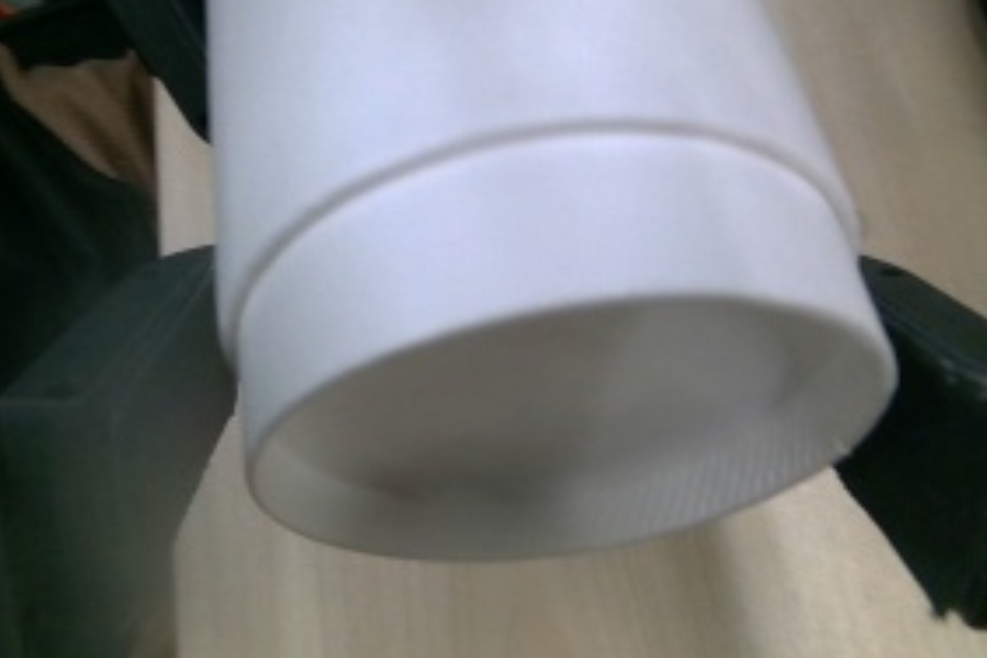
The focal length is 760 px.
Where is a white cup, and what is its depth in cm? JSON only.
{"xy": [526, 292], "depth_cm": 5.2}
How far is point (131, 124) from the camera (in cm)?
29.5
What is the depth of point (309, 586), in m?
0.153
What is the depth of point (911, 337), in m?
0.069
